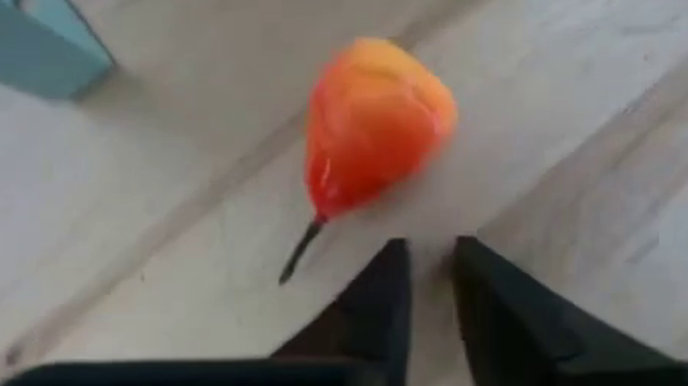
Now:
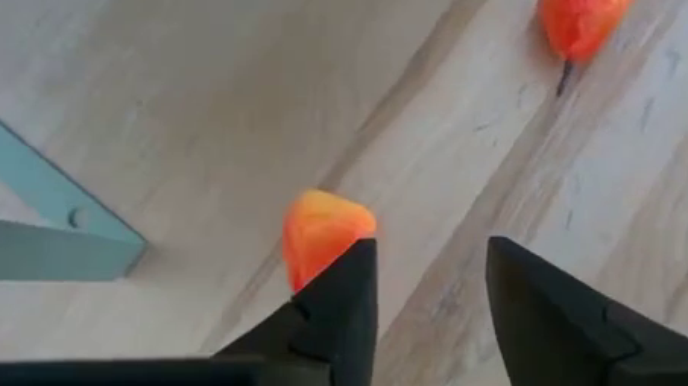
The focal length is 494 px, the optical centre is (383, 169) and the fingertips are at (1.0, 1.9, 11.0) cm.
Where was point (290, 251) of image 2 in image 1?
[320, 122]
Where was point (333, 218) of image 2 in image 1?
[403, 84]
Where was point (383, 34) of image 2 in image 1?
out of view
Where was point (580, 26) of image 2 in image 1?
out of view
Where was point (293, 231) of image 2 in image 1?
[333, 91]
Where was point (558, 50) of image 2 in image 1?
out of view
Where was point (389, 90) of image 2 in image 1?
out of view
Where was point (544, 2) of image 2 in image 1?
out of view
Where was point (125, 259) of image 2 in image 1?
[80, 76]
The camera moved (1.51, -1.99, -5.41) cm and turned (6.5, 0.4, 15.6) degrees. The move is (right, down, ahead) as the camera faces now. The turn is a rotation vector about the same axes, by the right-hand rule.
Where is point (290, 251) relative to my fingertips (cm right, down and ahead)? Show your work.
Match in image 1: (320, 122)
Lens distortion: small
Corrected for the turn = (320, 122) rotated by (-6.5, -0.4, -15.6) degrees = (314, 197)
Parallax in y = 197 - 251 = -54 px
Pixels from centre = 197 - 169 = 28 px
Depth = (focal length × move down - pixels from centre × move ahead) / parallax = (494 × (-1.99) - 28 × (-5.41)) / (-54) = (-983.06 - (-151.48)) / (-54) = -831.58 / (-54) = 15.4 cm
Right of the camera = (x - centre x) × depth / focal length = (290 - 383) × 15.4 / 494 = -2.9 cm
Down from the camera = (y - centre y) × depth / focal length = (251 - 169) × 15.4 / 494 = 2.6 cm
Offset = (right, down, depth) - fingertips = (-2.9, 2.6, 15.4) - (1.0, 1.9, 11.0) = (-3.9, 0.7, 4.4) cm
Between the fingers? no
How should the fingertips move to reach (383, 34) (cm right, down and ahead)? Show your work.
Match in image 1: out of view, so can't triangulate
Depth by eye ≈ 18.5 cm
Right of the camera = (x - centre x) × depth / focal length = (383 - 383) × 18.5 / 494 = 0.0 cm
Down from the camera = (y - centre y) × depth / focal length = (34 - 169) × 18.5 / 494 = -5.1 cm
Offset = (right, down, depth) - fingertips = (0.0, -5.1, 18.5) - (1.0, 1.9, 11.0) = (-1.0, -7.0, 7.5) cm
Between the fingers? no
